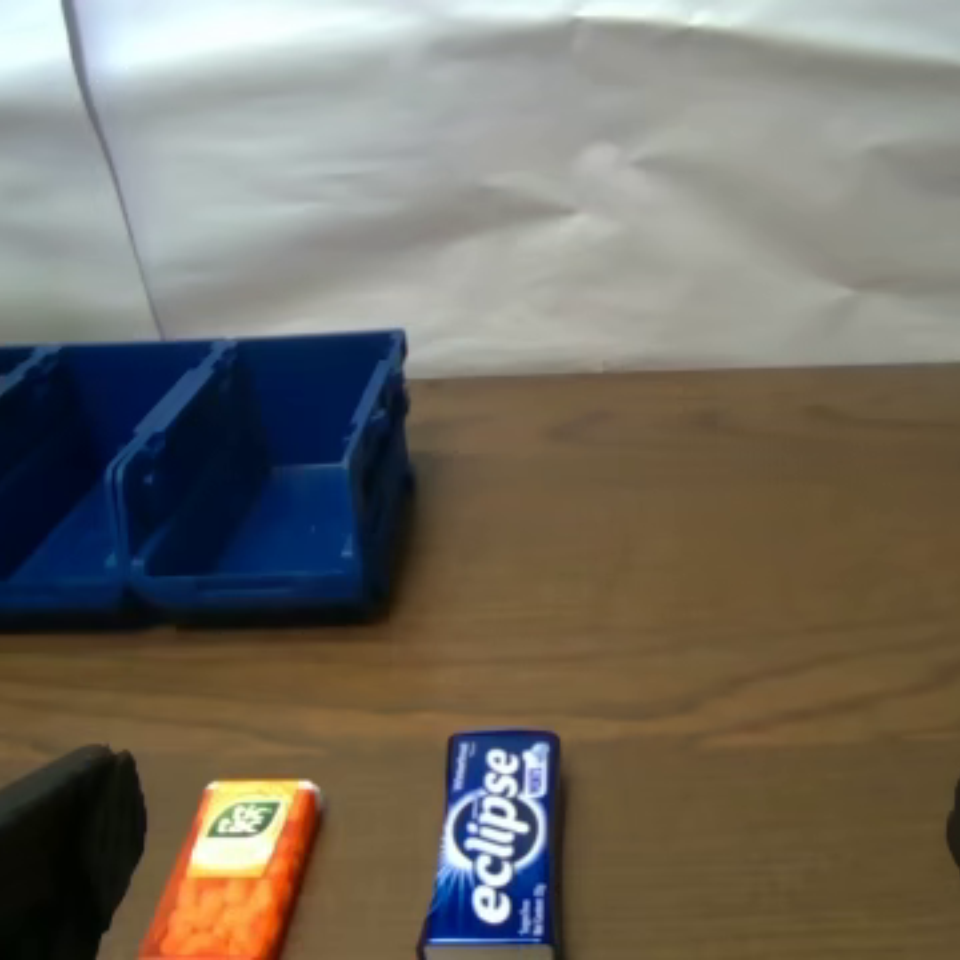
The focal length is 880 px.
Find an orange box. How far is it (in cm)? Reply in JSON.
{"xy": [246, 860], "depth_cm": 25.3}
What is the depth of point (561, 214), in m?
0.524
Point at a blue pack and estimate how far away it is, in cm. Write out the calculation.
Location: (500, 841)
Edge pixels: (441, 845), (550, 845)
Apparent span = 550 - 441 = 109 px
Real span ~ 3.1 cm
Distance from the camera = focal length * real span / apparent span = 880 * 3.1 / 109 = 25.0 cm
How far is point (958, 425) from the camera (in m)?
0.520
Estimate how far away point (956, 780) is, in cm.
29.4
